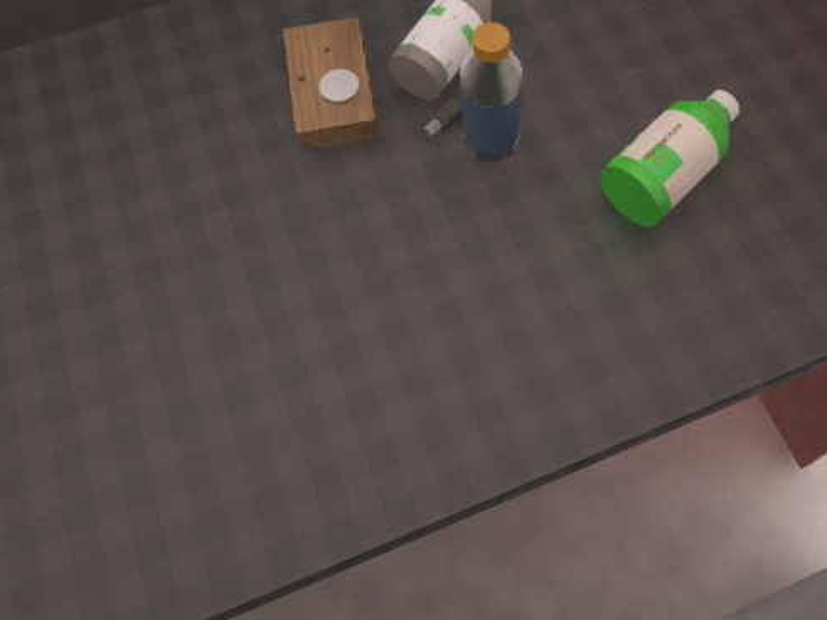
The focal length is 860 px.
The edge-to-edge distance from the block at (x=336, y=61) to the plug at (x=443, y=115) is 4.3 centimetres.
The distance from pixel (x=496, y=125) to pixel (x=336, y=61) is 18.1 centimetres.
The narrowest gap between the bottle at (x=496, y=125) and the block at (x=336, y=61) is 8.0 centimetres.
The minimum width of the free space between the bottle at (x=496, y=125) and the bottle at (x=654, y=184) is 8.6 centimetres.
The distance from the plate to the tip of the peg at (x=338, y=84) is 0.6 centimetres.
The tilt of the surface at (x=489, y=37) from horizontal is 0°.
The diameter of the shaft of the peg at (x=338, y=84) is 3.7 centimetres.
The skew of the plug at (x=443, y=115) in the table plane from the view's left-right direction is 47°.
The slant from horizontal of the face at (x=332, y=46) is 1°.
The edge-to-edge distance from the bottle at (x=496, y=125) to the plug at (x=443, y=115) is 1.0 centimetres.
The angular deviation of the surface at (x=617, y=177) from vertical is 1°.
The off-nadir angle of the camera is 23°.
